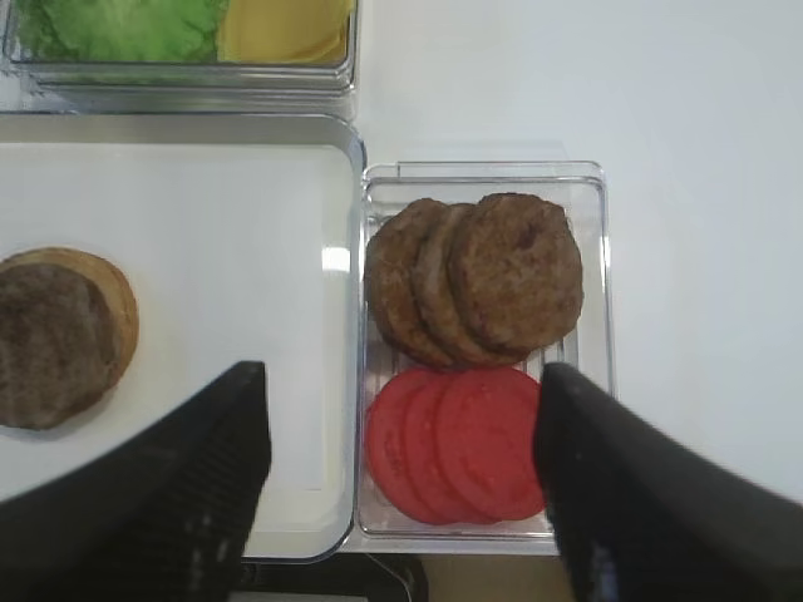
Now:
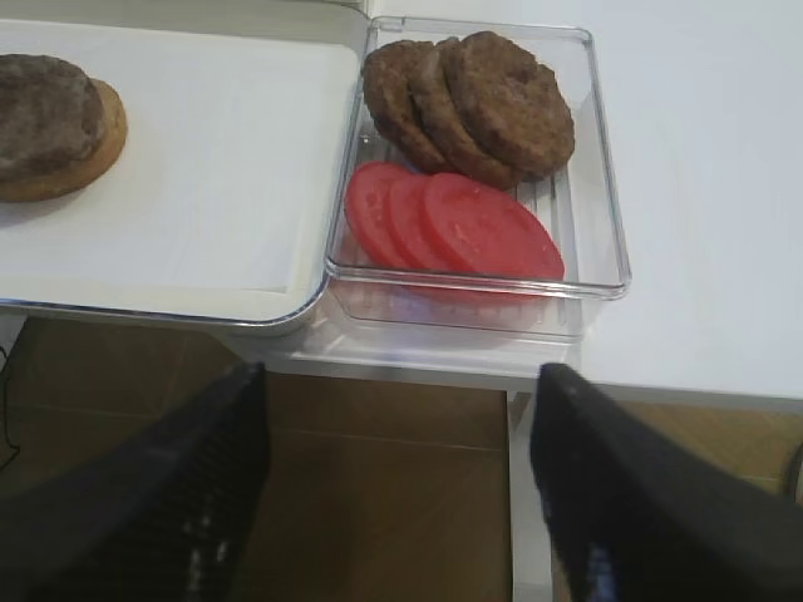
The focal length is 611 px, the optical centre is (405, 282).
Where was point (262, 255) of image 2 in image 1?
[293, 446]
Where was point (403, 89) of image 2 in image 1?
[407, 294]
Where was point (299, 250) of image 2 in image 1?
[325, 437]
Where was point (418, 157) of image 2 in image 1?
[427, 362]
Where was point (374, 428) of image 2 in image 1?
hidden
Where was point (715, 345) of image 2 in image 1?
hidden
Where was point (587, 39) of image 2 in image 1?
[601, 184]
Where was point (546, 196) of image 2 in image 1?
[555, 347]
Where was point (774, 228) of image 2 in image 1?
[780, 363]
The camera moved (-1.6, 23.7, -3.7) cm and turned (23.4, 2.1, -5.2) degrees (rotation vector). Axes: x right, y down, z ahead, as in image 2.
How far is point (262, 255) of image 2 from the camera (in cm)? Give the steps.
Same point in image 1: (293, 446)
Lens distortion: small
Without the rotation = (293, 446) rotated by (-23.4, -2.1, 5.2) degrees = (210, 753)
Shift in y = 753 - 255 = 498 px
Pixels from centre = 753 - 282 = 471 px
Depth = (focal length * move down - pixels from centre * move ahead) / shift = (611 * 23.7 - 471 * (-3.7)) / 498 = (14480.7 - (-1742.7)) / 498 = 16223.4 / 498 = 32.6 cm
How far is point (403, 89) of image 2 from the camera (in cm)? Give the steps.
Same point in image 1: (407, 294)
Lens distortion: small
Without the rotation = (407, 294) rotated by (-23.4, -2.1, 5.2) degrees = (370, 560)
Shift in y = 560 - 89 = 471 px
Pixels from centre = 560 - 282 = 278 px
Depth = (focal length * move down - pixels from centre * move ahead) / shift = (611 * 23.7 - 278 * (-3.7)) / 471 = (14480.7 - (-1028.6)) / 471 = 15509.3 / 471 = 32.9 cm
